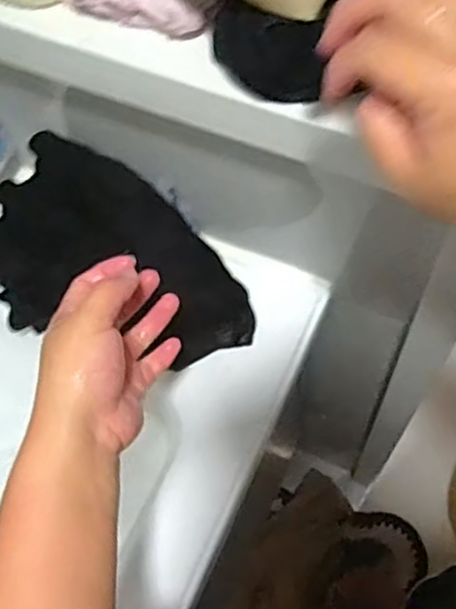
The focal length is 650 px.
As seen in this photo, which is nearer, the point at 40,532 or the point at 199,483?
the point at 40,532

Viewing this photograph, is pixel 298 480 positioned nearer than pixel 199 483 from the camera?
No

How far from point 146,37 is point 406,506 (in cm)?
113.9

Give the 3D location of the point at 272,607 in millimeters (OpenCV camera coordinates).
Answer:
(84, 557, 1187)

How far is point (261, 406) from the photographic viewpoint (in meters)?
0.60

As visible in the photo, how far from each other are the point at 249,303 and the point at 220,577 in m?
0.74

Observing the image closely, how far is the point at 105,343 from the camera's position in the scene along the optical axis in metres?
0.37

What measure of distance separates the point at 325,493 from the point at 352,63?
113.3 cm

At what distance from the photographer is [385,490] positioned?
1334 millimetres

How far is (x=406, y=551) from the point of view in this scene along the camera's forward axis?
126.3 cm

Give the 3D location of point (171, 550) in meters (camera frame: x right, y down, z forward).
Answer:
(-0.046, 0.207, 0.553)

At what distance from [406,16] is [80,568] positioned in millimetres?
294

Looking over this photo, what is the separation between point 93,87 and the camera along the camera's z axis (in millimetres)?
492

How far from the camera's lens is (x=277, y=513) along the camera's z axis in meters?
1.26

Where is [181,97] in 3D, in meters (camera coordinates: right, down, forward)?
(-0.030, -0.140, 0.448)

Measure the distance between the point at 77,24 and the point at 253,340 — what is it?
0.30m

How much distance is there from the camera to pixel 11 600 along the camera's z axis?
30.4 cm

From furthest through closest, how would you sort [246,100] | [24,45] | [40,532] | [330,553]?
[330,553] → [24,45] → [246,100] → [40,532]

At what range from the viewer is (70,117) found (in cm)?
60.4

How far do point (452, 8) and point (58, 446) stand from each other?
0.28 metres

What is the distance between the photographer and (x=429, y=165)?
0.914 ft

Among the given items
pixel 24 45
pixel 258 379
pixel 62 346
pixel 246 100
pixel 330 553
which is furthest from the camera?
pixel 330 553

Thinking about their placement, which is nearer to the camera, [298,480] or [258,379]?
[258,379]
